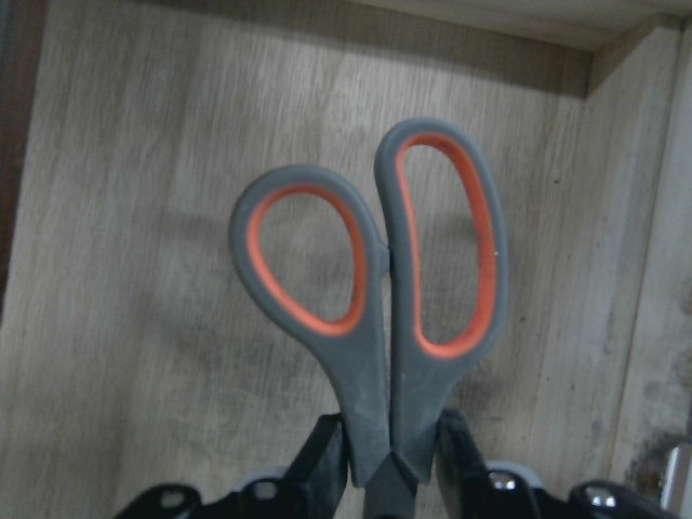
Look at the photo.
how far is the surface at (159, 162) from the surface at (175, 36) in real life
(Unit: mm)

That's roughly 46mm.

In three-dimensional space, how far apart are the surface at (161, 69) and the surface at (480, 411), in mm?

I'd say 178mm.

the surface at (161, 69) or the surface at (361, 202) nearer to camera

The surface at (361, 202) is closest.

Looking at this photo, what's the depth of the surface at (159, 162), in mm?

About 184mm.

dist the surface at (361, 202) to the surface at (266, 446), in mm?

Around 107mm.

Estimate the camera's range to the surface at (480, 411). (Unit: mm)

It's 200mm away.

How far away from the viewer does the surface at (175, 36) sit, in mm?

About 182mm.

